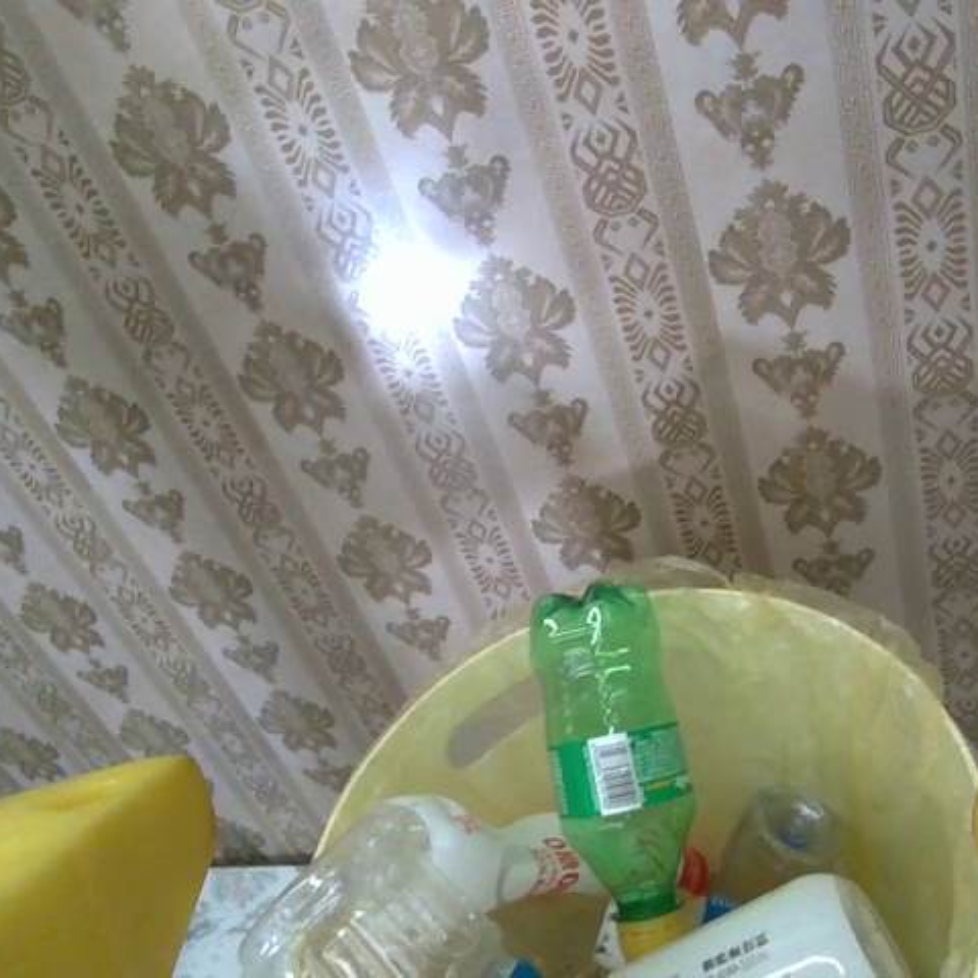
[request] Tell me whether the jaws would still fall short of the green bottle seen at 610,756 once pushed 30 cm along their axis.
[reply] No
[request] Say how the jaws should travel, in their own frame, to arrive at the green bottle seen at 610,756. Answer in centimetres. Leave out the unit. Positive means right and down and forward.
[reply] (1.1, 17.3, 18.6)
